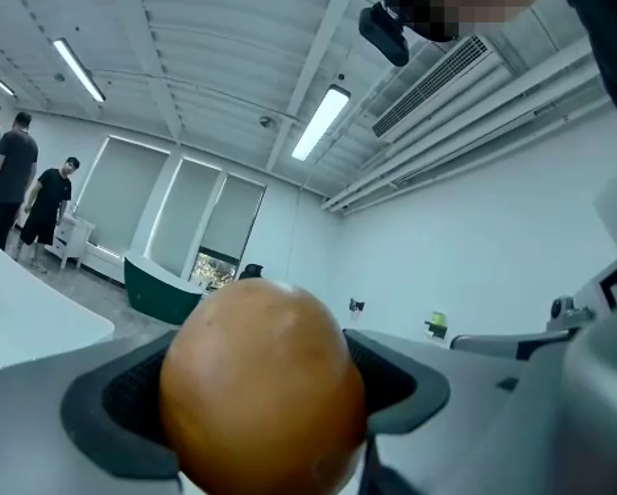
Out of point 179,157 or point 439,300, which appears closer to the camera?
point 439,300

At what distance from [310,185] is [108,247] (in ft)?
12.266

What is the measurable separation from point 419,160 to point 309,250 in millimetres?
2220

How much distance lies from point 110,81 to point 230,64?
2.095m

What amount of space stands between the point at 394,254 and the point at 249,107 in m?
2.445

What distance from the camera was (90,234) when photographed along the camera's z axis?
2.193 meters

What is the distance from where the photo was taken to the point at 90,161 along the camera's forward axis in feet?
7.017

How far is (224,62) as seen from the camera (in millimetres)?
1393

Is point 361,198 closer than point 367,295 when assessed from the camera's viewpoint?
No

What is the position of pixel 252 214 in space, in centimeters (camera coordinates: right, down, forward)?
(-96.5, -57.9, 333.7)

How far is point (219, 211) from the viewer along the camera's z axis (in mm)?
3151

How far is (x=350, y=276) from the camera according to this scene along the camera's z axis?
2.970m

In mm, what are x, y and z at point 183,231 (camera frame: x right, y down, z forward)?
(-2059, -256, 2888)

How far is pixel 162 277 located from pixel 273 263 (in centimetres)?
174.6

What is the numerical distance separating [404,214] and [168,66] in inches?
128.93

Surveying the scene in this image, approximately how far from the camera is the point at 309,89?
5.455 ft

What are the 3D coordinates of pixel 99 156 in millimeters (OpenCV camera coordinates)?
(-3844, -1740, 2253)

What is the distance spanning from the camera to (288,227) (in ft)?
11.320

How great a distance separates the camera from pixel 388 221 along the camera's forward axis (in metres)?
2.620

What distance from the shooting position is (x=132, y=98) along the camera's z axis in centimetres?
181.2
